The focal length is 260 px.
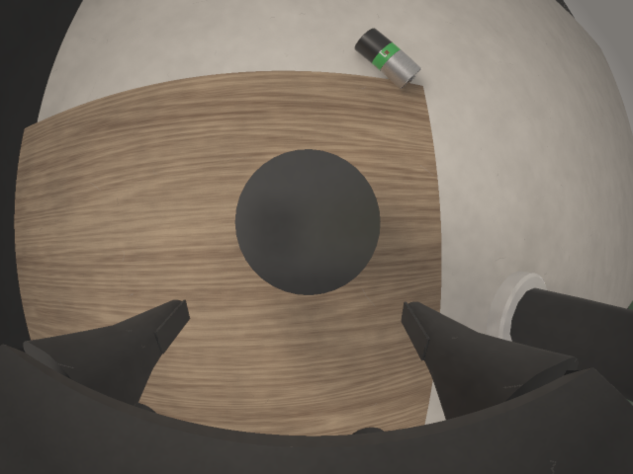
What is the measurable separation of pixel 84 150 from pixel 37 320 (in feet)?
0.554

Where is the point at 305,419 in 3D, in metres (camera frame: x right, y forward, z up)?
(-0.009, 0.174, -0.149)

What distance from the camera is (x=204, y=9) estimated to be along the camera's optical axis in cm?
15.2

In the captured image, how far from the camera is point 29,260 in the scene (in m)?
0.130

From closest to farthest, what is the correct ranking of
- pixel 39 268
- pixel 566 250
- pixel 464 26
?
pixel 39 268, pixel 464 26, pixel 566 250

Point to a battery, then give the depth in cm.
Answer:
[387,57], 15.6 cm

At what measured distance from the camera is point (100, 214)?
14.6 cm

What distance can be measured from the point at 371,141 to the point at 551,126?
289 millimetres

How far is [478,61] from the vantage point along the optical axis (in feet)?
0.647

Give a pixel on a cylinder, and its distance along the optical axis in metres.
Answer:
(308, 222), 0.089 metres

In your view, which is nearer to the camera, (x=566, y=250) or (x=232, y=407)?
(x=232, y=407)

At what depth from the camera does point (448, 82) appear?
0.190m

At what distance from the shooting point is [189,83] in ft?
0.506

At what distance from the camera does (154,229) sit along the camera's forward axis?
154 millimetres

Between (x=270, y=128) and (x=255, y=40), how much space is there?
85 mm

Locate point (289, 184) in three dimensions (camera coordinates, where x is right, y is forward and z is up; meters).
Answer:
(-0.009, 0.088, 0.018)

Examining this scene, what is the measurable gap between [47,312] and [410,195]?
1.091 feet

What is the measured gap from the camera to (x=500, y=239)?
20.1 centimetres

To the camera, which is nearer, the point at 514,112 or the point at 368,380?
the point at 368,380
